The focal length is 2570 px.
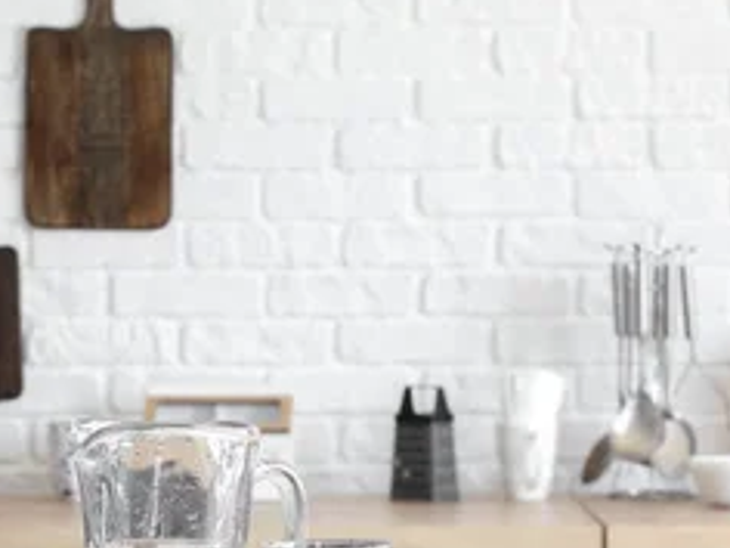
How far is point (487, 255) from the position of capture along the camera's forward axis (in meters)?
4.64

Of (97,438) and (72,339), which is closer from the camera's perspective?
(97,438)

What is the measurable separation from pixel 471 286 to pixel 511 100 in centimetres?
34

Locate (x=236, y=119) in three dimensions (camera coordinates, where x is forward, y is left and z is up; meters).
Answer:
(4.63, 0.23, 0.28)

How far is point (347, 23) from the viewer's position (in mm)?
4632

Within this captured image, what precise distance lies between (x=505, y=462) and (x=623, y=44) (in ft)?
2.60

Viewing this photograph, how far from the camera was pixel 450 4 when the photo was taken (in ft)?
15.2

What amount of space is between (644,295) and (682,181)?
257mm

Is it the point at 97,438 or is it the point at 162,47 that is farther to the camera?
the point at 162,47

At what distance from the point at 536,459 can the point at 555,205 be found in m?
0.50

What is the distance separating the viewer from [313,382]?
4.63m

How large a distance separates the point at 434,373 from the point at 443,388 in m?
0.07

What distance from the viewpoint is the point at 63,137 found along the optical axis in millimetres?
4612

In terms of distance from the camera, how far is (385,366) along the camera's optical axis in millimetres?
4632

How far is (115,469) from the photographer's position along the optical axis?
204cm

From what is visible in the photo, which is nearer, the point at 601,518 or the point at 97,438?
the point at 97,438

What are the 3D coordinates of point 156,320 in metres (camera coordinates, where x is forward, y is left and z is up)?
(4.63, 0.38, -0.08)

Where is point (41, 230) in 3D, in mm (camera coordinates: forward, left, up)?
(4625, 583, 78)

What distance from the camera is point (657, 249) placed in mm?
4619

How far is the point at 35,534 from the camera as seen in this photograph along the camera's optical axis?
12.9 feet

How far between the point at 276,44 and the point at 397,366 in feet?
2.02
